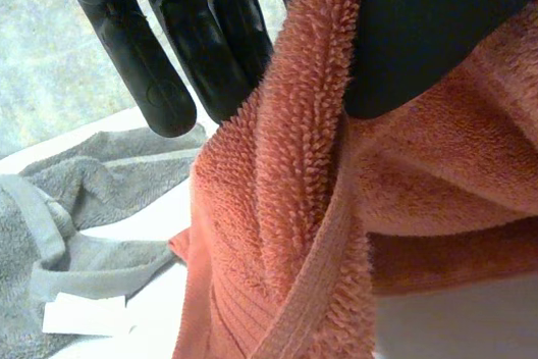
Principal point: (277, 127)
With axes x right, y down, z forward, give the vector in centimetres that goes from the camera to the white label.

(-11.0, 11.0, 23.2)

